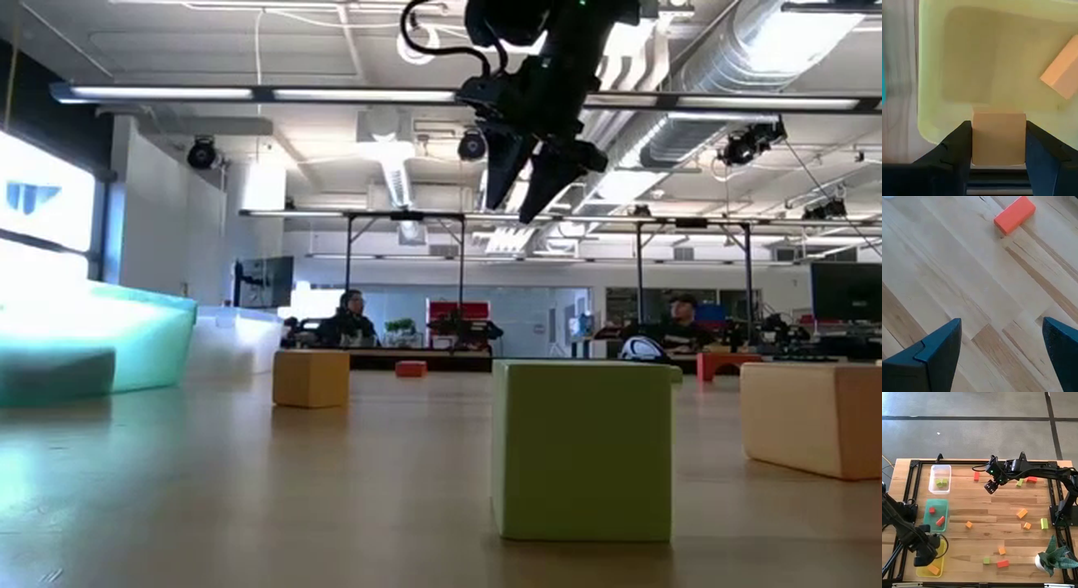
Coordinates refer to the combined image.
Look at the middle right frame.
<question>how far till the fingertips are even with the red bar at pixel (1015, 215)</question>
<answer>Approximately 19.8 centimetres.</answer>
<question>Please check if the fingers are aligned to the red bar at pixel (1015, 215) within 3 centimetres.</question>
<answer>No.</answer>
